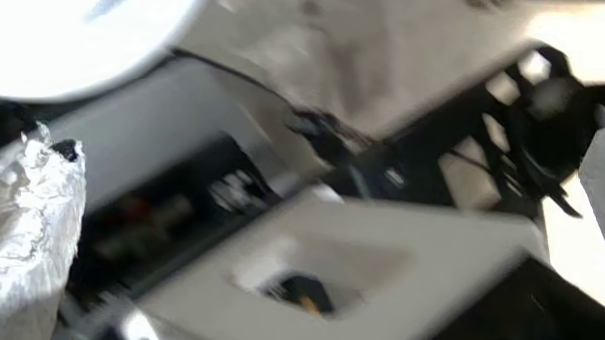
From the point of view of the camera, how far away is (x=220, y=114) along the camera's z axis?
2.318 feet

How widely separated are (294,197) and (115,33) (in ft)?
0.631

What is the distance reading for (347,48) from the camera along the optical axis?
111.2 cm

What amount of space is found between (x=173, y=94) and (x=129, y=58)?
0.825 ft

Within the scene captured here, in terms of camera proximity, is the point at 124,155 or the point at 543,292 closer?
the point at 543,292

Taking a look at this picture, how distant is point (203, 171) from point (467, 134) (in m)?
0.273

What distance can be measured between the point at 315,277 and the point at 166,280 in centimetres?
10.6

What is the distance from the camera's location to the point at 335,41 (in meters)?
1.096

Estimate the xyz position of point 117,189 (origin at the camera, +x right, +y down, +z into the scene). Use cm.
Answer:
(-18.5, 2.0, 63.4)

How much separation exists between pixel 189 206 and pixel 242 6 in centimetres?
41.6

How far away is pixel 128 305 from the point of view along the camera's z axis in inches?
17.75

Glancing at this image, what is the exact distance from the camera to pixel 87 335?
1.410 feet

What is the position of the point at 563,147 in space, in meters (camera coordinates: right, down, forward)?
(0.232, -0.020, 0.589)

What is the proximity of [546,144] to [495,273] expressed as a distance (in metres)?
0.330

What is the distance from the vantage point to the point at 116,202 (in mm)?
637

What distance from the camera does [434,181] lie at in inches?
23.49

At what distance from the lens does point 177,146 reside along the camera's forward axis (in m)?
0.673

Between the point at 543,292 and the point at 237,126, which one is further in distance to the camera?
the point at 237,126

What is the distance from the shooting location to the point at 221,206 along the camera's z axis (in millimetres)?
703

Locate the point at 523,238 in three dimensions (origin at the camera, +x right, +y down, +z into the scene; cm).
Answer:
(11.0, 3.5, 32.8)
